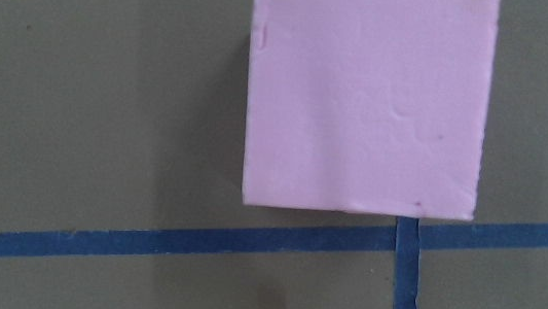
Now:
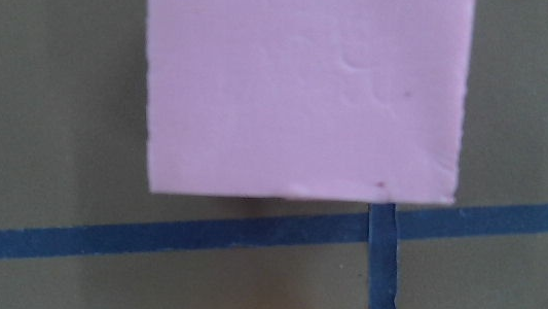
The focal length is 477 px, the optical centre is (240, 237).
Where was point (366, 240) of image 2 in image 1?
[393, 249]
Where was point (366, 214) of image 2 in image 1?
[394, 227]
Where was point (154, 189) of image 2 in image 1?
[247, 201]
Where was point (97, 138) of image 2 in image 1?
[173, 157]
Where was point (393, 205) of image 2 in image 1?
[417, 220]
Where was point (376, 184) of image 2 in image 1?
[415, 203]
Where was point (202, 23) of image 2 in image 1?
[290, 80]
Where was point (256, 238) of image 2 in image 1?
[301, 244]
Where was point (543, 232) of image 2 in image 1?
[541, 247]
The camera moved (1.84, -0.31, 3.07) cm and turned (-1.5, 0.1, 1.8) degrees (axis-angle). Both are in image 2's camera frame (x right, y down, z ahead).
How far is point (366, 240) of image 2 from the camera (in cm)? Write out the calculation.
Same point in image 1: (393, 249)
Lens distortion: small
With the camera's turn undone = (393, 249) rotated by (1.5, -0.1, -1.8) degrees = (392, 232)
Disparity in x = 392 - 366 = 26 px
Pixels from centre = 392 - 240 = 152 px
Depth = (focal length · move right - pixels from centre · move ahead) / disparity = (477 · 1.84 - 152 · 3.07) / 26 = (877.68 - 466.64) / 26 = 411.04 / 26 = 15.8 cm
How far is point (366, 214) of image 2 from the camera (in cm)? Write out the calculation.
Same point in image 1: (394, 227)
Lens distortion: small
With the camera's turn undone = (394, 227) rotated by (1.5, -0.1, -1.8) degrees = (393, 210)
Disparity in x = 393 - 366 = 27 px
Pixels from centre = 393 - 240 = 153 px
Depth = (focal length · move right - pixels from centre · move ahead) / disparity = (477 · 1.84 - 153 · 3.07) / 27 = (877.68 - 469.71) / 27 = 407.97 / 27 = 15.1 cm
